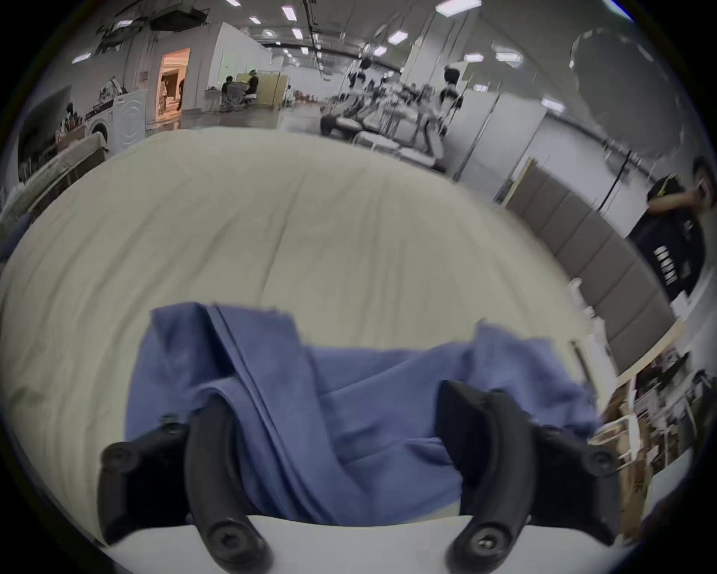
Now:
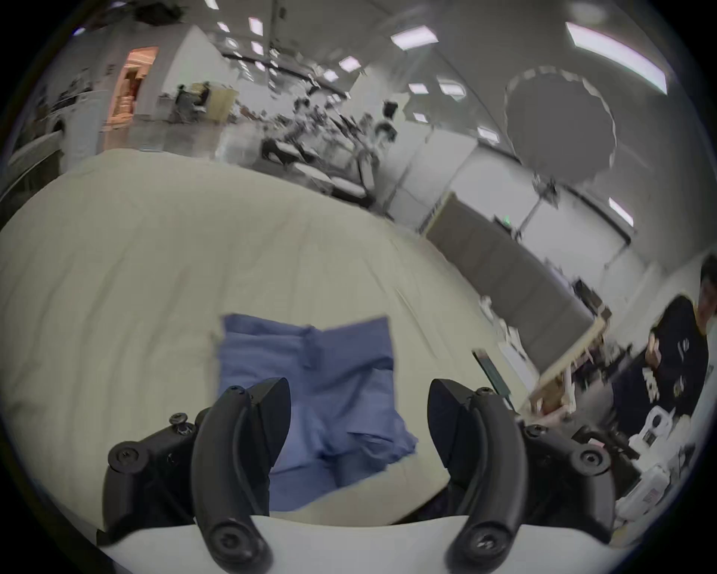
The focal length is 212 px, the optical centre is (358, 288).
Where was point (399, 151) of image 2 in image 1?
[466, 121]
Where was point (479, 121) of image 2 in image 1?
[542, 88]
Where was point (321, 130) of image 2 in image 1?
[381, 103]
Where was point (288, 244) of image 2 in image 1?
[363, 198]
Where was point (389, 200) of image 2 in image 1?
[459, 170]
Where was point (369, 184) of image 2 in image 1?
[438, 153]
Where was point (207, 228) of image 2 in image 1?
[261, 181]
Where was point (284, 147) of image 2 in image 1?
[344, 122]
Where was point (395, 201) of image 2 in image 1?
[466, 172]
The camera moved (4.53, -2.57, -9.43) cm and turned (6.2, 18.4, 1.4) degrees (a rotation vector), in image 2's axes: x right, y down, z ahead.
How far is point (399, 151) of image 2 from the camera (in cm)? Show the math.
Match in image 1: (466, 121)
Lens distortion: too large to triangulate
Estimated depth ≈ 345.3 cm
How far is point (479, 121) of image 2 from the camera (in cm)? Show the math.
Match in image 1: (542, 88)
Lens distortion: too large to triangulate
Estimated depth ≈ 604.7 cm
